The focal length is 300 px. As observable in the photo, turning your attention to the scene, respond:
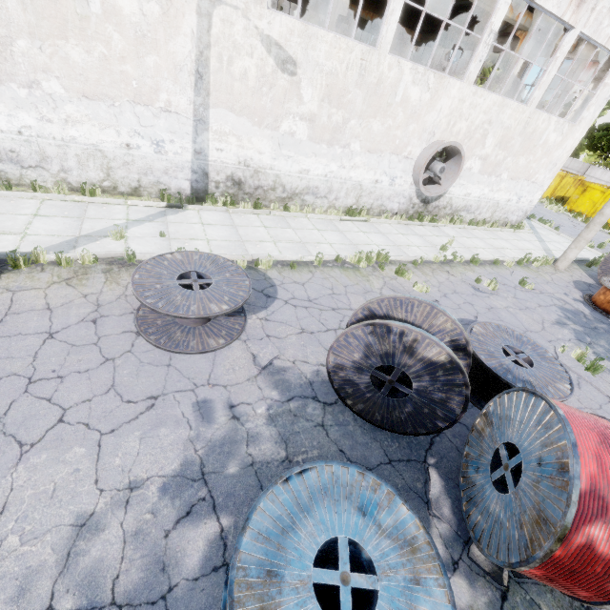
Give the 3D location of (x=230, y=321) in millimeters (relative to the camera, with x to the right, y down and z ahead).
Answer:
(-1529, 341, 6234)

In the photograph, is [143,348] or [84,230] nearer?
[143,348]

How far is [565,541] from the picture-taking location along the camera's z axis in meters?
2.88

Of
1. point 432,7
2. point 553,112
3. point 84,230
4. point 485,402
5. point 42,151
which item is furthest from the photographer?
point 553,112

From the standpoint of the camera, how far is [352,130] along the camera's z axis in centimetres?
1095

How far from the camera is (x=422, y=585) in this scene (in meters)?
2.85

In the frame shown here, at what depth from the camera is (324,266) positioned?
9.06m

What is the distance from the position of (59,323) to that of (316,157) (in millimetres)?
9403

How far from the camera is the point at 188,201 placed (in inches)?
399

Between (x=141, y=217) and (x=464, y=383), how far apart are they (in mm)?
9028

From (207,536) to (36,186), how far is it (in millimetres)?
9801

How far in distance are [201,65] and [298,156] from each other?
3849 mm

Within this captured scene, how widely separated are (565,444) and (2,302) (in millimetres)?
8408

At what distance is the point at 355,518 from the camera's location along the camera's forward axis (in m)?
3.17

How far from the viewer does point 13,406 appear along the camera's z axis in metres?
4.06

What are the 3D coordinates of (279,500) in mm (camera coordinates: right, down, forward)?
(-260, 2013, 3135)

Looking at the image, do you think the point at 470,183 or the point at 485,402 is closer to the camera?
the point at 485,402

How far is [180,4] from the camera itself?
7.43 m

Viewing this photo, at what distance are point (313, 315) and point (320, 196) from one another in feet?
22.5

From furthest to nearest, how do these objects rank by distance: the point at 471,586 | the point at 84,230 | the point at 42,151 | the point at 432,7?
the point at 432,7 → the point at 42,151 → the point at 84,230 → the point at 471,586

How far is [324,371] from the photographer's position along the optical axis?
5836mm

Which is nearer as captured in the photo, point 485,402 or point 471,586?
point 471,586

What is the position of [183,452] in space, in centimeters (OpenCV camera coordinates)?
(-164, 199, 411)
